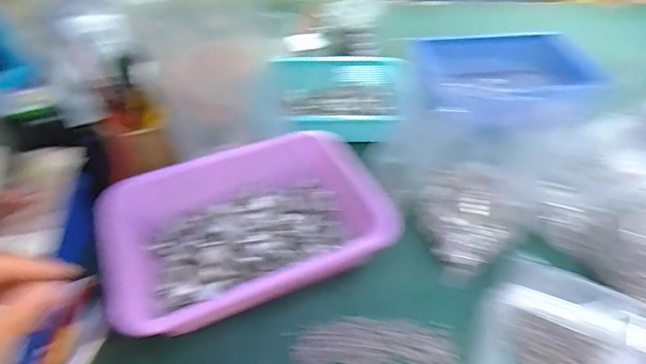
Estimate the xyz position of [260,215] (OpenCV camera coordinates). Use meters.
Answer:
(-0.084, 0.045, 0.546)

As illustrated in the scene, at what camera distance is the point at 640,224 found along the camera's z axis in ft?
1.456

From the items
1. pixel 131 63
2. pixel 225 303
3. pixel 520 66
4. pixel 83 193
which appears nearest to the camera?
pixel 225 303

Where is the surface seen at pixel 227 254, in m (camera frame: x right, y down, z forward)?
(-0.118, 0.090, 0.501)

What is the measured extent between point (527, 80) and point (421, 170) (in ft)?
1.251

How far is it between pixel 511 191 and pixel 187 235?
0.439m

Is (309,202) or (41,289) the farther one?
(309,202)

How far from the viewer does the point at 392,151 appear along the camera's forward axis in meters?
0.550

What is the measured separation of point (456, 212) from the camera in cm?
52.3

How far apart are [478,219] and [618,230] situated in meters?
0.146

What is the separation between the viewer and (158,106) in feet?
1.930

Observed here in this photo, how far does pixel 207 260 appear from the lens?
0.494 meters

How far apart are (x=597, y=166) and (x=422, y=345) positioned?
32.3 cm

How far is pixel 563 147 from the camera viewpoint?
536mm

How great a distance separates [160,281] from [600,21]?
3.944 ft

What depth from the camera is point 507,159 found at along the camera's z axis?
1.810 ft

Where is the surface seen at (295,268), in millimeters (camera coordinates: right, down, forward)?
(-31, 95, 442)

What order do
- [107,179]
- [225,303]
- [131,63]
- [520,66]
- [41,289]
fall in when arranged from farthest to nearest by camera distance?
[520,66]
[131,63]
[107,179]
[225,303]
[41,289]

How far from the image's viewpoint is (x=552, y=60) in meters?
0.760

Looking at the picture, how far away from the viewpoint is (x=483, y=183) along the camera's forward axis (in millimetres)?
553

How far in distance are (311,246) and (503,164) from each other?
287mm

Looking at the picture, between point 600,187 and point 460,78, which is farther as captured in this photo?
point 460,78

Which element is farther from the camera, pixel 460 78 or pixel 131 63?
pixel 460 78
